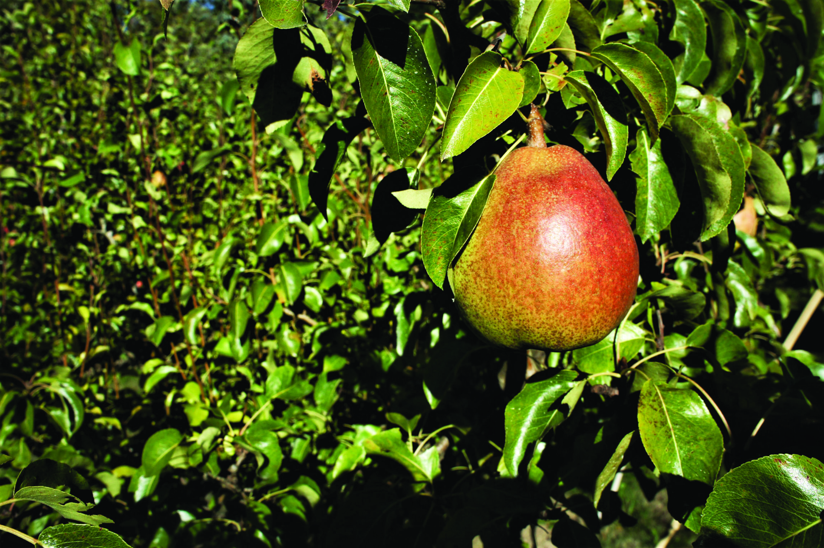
hey which is further back, the pear seen at (x=547, y=253) or the spot at (x=285, y=69) Answer: spot at (x=285, y=69)
Where along the depth axis is the spot at (x=568, y=314), counting from the camera (mm)? A rough figure will do. Number only. Answer: 242
I'd like the distance from the camera to the green leaf seen at (x=395, y=81). Use mm. A rough figure will do. Number only. Answer: 243
Tell me how far into the scene the spot at (x=473, y=97) sits, measured from the camera. Use mm. A rough figure will do. Number only. Answer: 229
What depth does the camera see the spot at (x=519, y=294) at (mm)? A rough figure will do. Number only. Answer: 243
Between the pear seen at (x=547, y=253) and the green leaf seen at (x=395, y=81), what's the distance (mm)? A rough figure will do. Number only. Answer: 98
What is the direct line distance between the spot at (x=285, y=69) and the spot at (x=568, y=314) (mm)? A rough figure will do. Number only. Answer: 179
